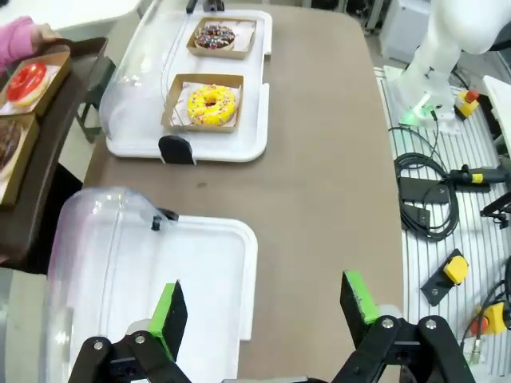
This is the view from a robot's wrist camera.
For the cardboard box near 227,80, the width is 148 mm.
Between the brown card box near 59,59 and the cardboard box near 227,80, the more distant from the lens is the cardboard box.
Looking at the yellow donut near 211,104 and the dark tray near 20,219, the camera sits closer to the dark tray.
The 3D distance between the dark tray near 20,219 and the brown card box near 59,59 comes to 264 mm.
